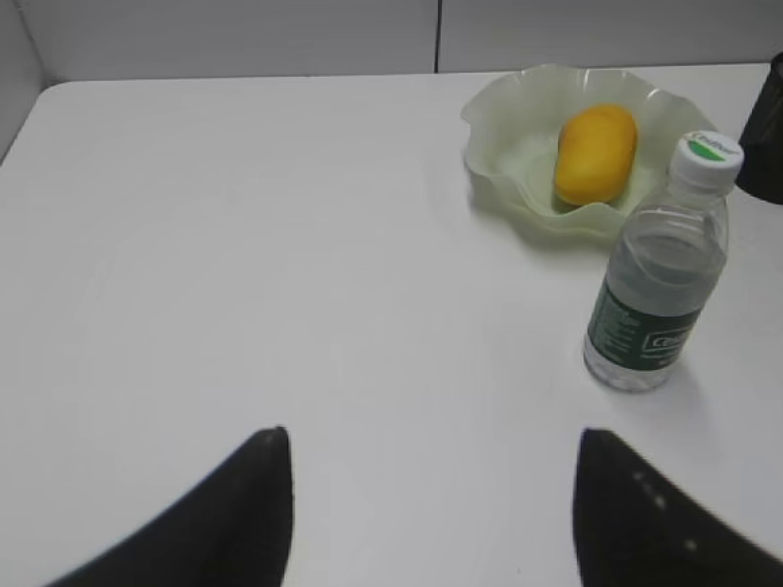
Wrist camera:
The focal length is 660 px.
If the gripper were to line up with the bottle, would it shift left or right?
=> Right
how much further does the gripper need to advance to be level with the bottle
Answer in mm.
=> 237 millimetres
